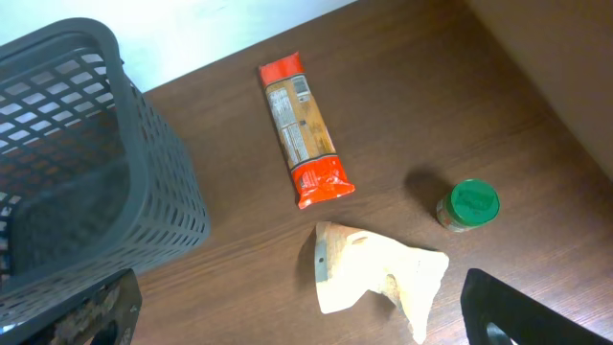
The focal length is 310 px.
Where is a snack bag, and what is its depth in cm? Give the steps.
Location: (322, 183)
Endpoints: (279, 139), (323, 122)
Size in the image = √((323 − 279)² + (139 − 122)²) = 47 px
Physical size ≈ 8.7 cm
Distance from the camera = focal length × physical size / size in the image = 310 × 8.7 / 47 = 57.4 cm
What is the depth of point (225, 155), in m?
0.607
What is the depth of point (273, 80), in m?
0.615
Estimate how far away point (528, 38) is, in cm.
54.5
